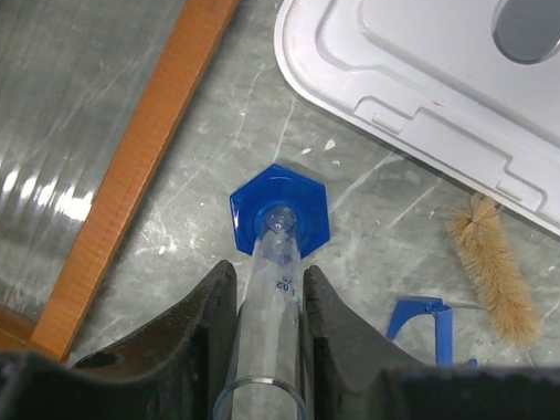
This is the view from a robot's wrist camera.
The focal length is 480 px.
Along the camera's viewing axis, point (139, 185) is 24 centimetres out.
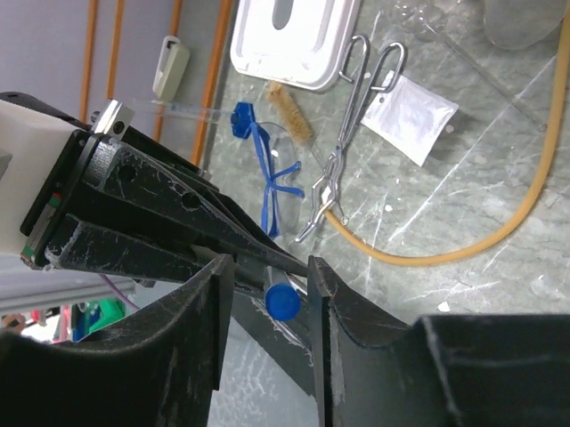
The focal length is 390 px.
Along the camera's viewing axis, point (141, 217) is 18 centimetres out.
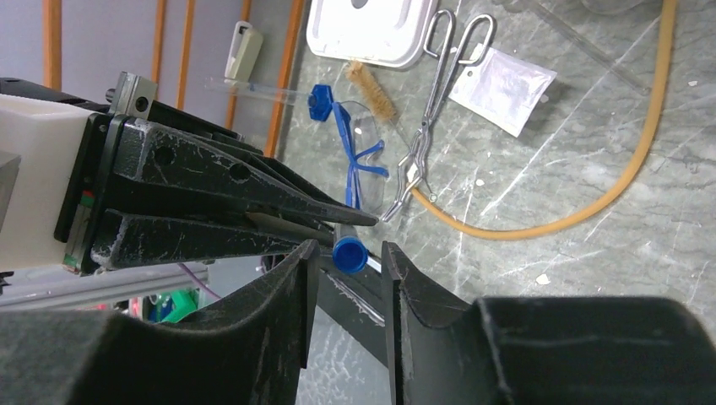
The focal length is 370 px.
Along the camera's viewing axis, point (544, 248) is 32 centimetres out.
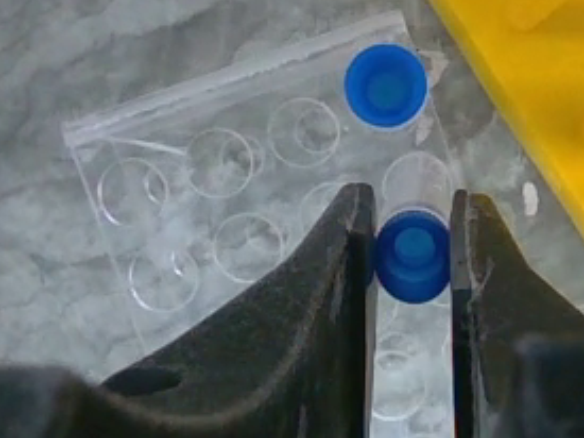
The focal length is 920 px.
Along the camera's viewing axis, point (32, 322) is 24 centimetres out.
